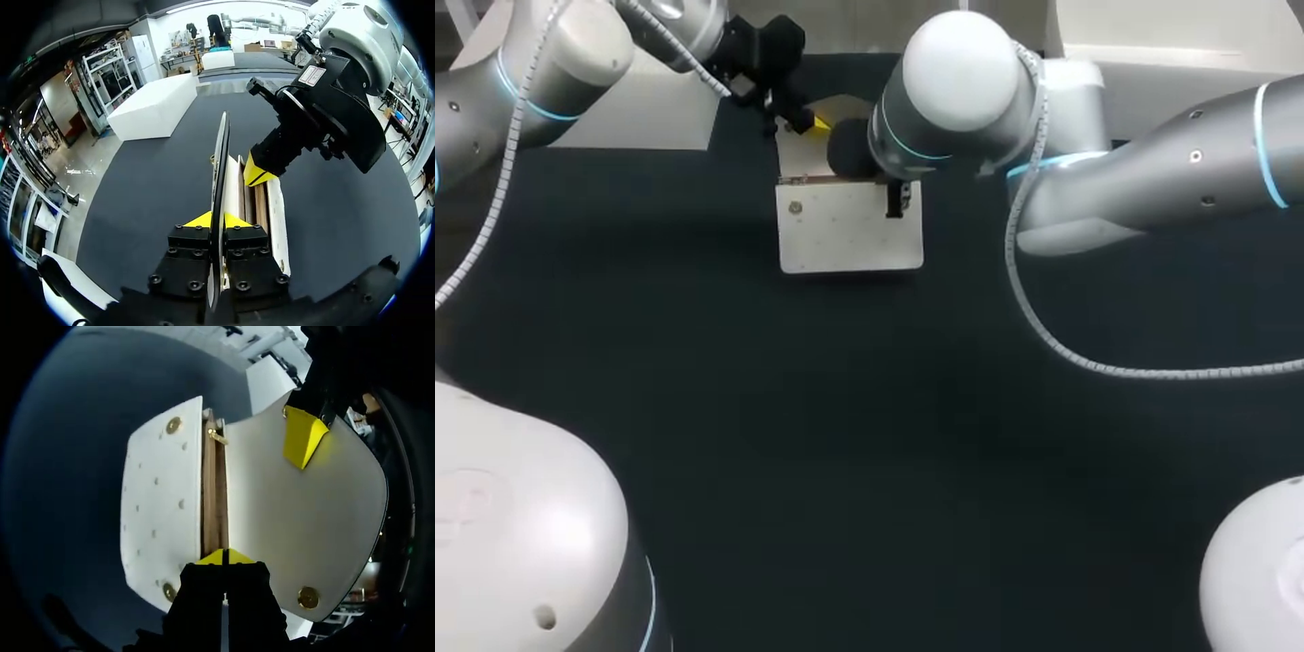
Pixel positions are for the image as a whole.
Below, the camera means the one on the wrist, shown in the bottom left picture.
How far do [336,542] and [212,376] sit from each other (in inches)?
18.25

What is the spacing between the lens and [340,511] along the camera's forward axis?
0.233 ft

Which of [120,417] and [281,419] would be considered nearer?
[281,419]

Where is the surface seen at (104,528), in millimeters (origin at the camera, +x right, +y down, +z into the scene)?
(-162, 45, 140)

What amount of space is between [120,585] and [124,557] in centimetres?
5.3

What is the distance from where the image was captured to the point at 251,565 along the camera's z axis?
79 millimetres

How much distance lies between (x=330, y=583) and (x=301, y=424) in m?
0.11

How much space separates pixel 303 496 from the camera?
3.77 inches

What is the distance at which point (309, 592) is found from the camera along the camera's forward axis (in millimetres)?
75

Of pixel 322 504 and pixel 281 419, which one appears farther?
pixel 281 419

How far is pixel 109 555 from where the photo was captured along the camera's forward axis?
0.14 metres

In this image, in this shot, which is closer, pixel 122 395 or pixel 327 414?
pixel 327 414

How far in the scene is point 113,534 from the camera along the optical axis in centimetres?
14.8

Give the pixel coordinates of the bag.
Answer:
(163, 509)

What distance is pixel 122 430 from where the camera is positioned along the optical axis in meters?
0.17

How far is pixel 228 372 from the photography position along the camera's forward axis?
0.37 meters

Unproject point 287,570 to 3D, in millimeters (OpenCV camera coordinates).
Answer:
(50, 61, 96)

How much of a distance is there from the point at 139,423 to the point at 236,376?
42.5 centimetres
